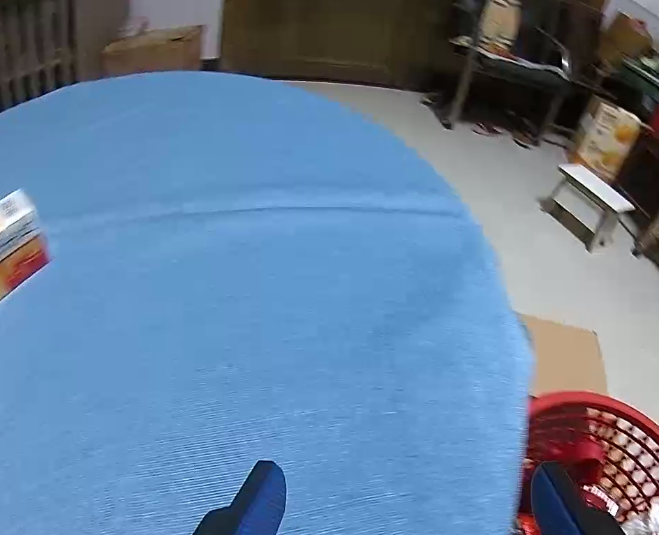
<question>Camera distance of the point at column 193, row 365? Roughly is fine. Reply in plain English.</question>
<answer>That's 9 in.</answer>
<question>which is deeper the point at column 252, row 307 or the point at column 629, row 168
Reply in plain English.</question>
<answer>The point at column 629, row 168 lies farther out.</answer>
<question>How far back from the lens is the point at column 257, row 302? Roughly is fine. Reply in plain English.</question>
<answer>10 in.</answer>
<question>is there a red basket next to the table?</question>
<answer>Yes, there's a red plastic basket at the lower right, beside the table.</answer>
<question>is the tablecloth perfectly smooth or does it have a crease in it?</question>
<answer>It has a raised crease running across it.</answer>
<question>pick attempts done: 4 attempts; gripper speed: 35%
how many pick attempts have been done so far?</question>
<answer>4 attempts</answer>
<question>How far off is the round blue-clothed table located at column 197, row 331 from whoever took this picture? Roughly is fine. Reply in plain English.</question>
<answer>The depth is 9 in.</answer>
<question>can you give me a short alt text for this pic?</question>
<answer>A round table covered with a blue cloth in a cluttered room, with a small box at the left edge and a red basket on the right.</answer>
